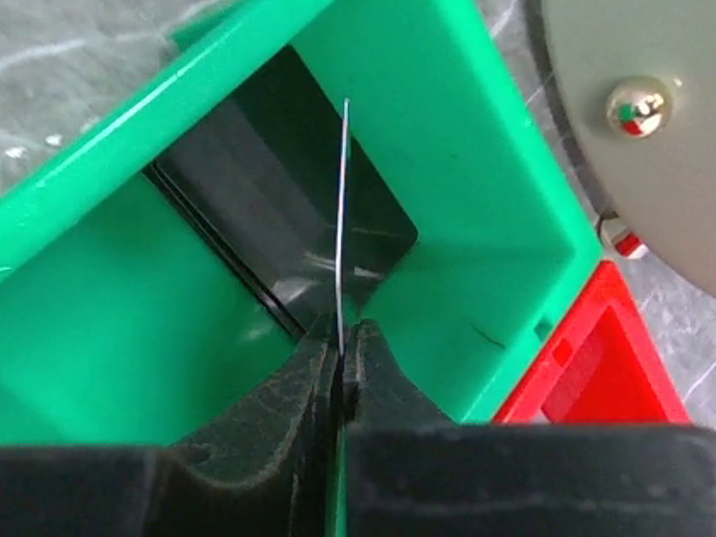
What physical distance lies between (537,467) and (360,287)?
206 mm

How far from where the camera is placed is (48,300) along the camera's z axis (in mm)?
187

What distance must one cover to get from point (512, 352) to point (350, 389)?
9.6 centimetres

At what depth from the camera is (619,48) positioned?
0.783ft

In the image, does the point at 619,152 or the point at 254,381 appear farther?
the point at 619,152

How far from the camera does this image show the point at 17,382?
0.608 ft

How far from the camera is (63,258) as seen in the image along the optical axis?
18.8 cm

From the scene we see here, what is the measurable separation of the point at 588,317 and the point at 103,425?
0.147 metres

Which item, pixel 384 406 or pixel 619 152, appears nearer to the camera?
pixel 384 406

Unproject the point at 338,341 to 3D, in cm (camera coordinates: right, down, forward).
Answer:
(-0.4, 1.3, 12.4)

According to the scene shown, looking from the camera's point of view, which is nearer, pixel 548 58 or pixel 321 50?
pixel 321 50

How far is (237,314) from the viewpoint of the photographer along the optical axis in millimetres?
220

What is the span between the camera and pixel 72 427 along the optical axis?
19.5 cm

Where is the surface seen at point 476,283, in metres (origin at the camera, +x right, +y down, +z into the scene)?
(0.038, 0.005, 0.217)

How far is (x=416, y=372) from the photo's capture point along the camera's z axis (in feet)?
0.673

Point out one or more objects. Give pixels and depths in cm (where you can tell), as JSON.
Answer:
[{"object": "black card", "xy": [261, 208], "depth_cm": 21.4}, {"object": "green bin", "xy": [464, 184], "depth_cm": 20.6}, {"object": "thin credit card", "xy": [341, 219]}]

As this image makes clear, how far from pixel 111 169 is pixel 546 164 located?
0.117 m

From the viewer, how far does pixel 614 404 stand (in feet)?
0.834
